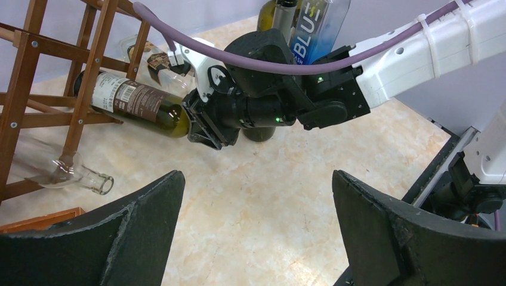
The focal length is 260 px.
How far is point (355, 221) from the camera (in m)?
0.11
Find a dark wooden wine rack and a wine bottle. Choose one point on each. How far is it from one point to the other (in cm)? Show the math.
Dark wooden wine rack: pixel (32, 44), depth ≈ 30.5 cm
Wine bottle: pixel (136, 103), depth ≈ 41.2 cm
Offset in the image plane ≈ 9.3 cm
Depth offset = 41.2 − 30.5 = 10.7 cm
Straight-line distance = √(offset in the image plane² + depth offset²) = √(9.3² + 10.7²) = 14.2 cm
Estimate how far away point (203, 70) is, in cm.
32.8
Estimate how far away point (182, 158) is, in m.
0.51
